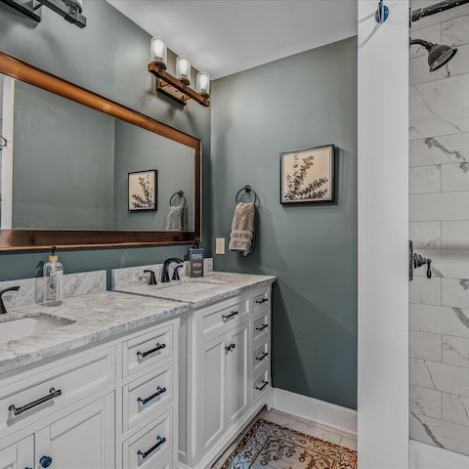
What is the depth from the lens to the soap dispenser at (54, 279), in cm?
133.3
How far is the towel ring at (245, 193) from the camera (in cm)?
235.0
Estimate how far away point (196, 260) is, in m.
2.141
